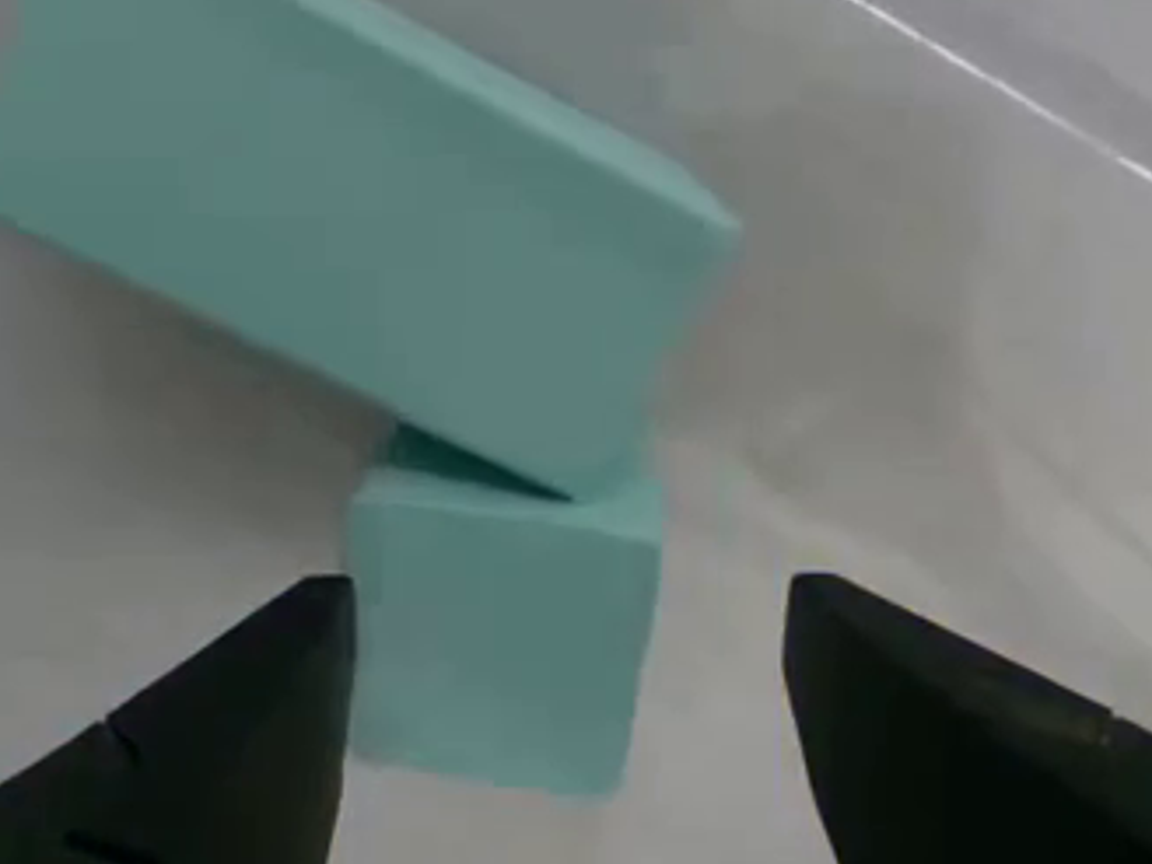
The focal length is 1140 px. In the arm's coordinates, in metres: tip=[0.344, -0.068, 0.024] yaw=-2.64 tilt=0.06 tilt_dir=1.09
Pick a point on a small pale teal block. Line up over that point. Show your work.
Small pale teal block: at (502, 634)
Going straight down, the gripper lands at: (592, 626)
Gap right in the picture ~ -0.009 m
Gap up in the picture ~ -0.001 m
Picture right, in the arm's axes = (cos(yaw), sin(yaw)) = (cos(-2.64), sin(-2.64)) = (-0.877, -0.481)
Picture up, in the arm's axes = (-sin(yaw), cos(yaw)) = (0.481, -0.877)
Move = gap right * picture right + gap up * picture up = -0.009 * (-0.877, -0.481) + (-0.001) * (0.481, -0.877) = (0.007, 0.005) m
Goal = tip + move = (0.344, -0.068) + (0.007, 0.005) = (0.351, -0.063) m
Distance to move = sqrt(0.007**2 + 0.005**2) = 0.009 m
Already lined up (within 0.02 m)? 0.009 < 0.02, so yes
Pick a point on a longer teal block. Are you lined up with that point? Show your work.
Longer teal block: at (337, 173)
Going straight down, the gripper lands at: (592, 626)
Gap right in the picture ~ -0.023 m
Gap up in the picture ~ 0.043 m
Picture right, in the arm's axes = (cos(yaw), sin(yaw)) = (cos(-2.64), sin(-2.64)) = (-0.877, -0.481)
Picture up, in the arm's axes = (-sin(yaw), cos(yaw)) = (0.481, -0.877)
Move = gap right * picture right + gap up * picture up = -0.023 * (-0.877, -0.481) + 0.043 * (0.481, -0.877) = (0.041, -0.027) m
Goal = tip + move = (0.344, -0.068) + (0.041, -0.027) = (0.385, -0.095) m
Distance to move = sqrt(0.041**2 + (-0.027)**2) = 0.049 m
Lined up (within 0.02 m)? 0.049 >= 0.02, so no
